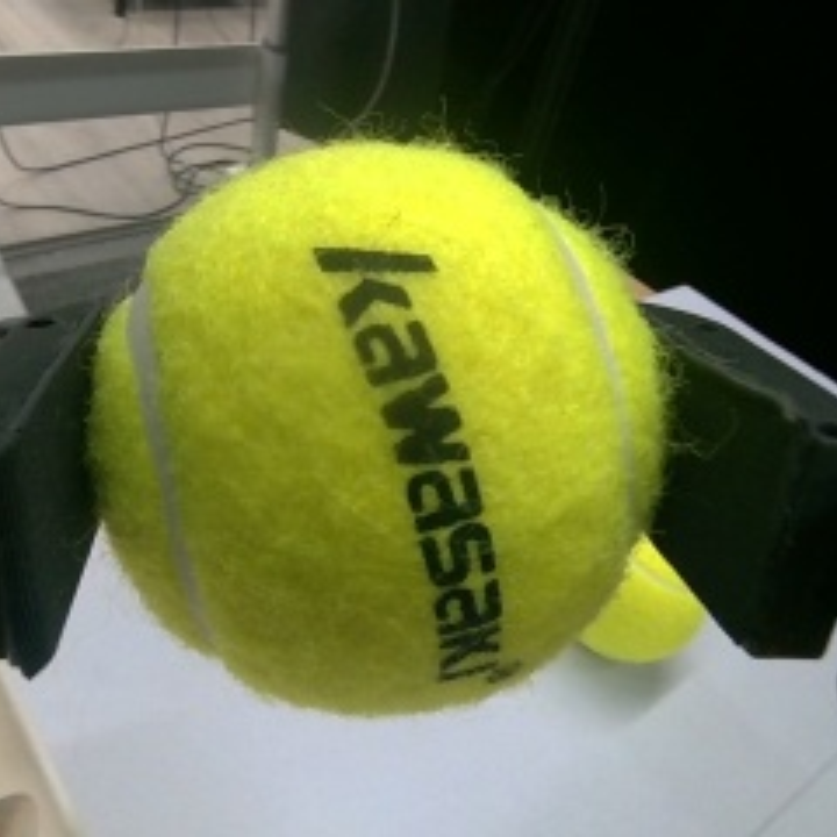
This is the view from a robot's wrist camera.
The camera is 29.9 centimetres above the tabletop.
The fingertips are 23.2 centimetres off the tabletop.
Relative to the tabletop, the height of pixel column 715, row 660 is 0.0 centimetres.
